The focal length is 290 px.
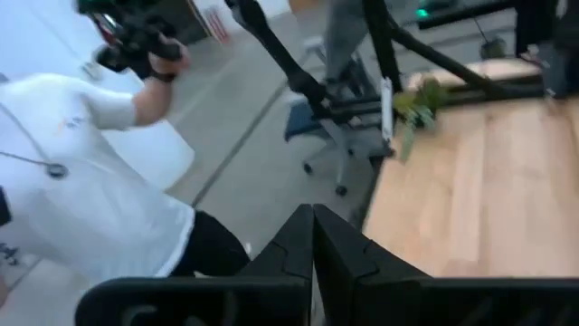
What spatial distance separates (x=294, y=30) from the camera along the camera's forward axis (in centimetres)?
399.2

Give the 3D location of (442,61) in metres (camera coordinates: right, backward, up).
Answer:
(0.345, -0.652, 0.231)

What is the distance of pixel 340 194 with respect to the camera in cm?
177.0

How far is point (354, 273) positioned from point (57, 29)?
2.76 meters

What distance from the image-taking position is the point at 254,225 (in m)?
1.91

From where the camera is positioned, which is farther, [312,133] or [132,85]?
[132,85]

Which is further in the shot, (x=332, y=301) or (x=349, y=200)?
(x=349, y=200)

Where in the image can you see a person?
(81, 181)

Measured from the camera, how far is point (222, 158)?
2712mm

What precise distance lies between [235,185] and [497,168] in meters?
1.96

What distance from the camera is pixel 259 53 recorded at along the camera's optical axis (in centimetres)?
448.9

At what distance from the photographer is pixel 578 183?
18.52 inches

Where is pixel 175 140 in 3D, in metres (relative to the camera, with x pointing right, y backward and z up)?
(-1.072, -2.809, 0.230)

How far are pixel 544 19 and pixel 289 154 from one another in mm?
1660

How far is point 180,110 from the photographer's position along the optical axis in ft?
13.81

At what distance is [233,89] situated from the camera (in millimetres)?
3883

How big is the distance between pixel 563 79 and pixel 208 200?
217.1 centimetres

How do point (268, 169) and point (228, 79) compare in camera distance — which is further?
point (228, 79)
